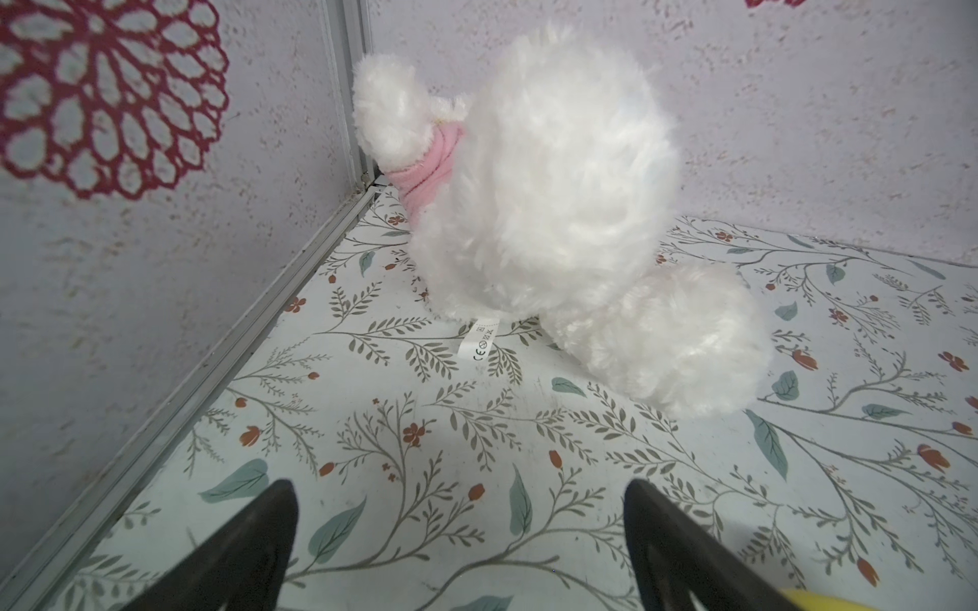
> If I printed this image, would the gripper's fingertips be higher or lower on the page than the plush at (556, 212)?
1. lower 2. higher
1.
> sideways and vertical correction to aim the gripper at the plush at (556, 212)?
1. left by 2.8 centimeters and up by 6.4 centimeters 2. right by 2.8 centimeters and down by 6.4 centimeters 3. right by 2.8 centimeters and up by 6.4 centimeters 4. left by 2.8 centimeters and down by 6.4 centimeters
3.
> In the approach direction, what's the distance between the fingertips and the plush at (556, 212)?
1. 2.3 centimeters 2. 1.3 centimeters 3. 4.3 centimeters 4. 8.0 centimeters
3.
